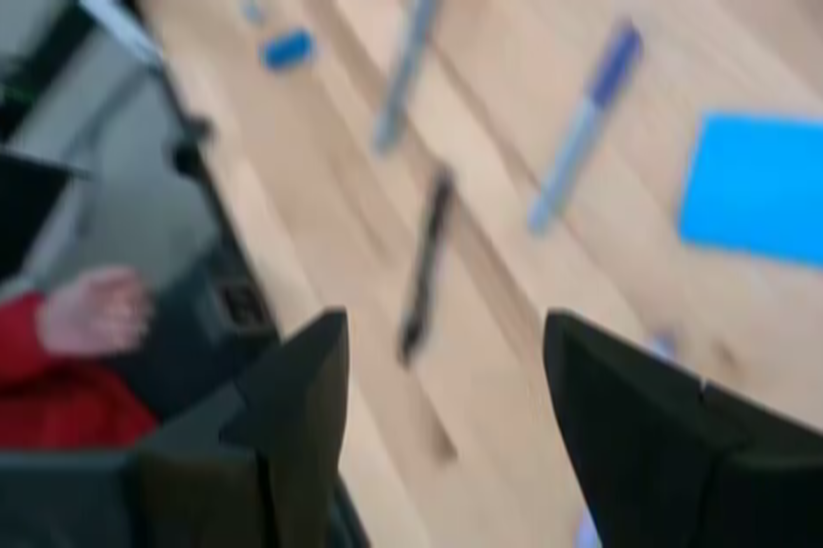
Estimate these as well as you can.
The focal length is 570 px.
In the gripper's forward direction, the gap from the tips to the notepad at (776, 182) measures 18.2 centimetres.
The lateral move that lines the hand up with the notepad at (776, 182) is 18.8 centimetres right.
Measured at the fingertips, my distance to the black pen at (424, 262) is 28.1 centimetres.
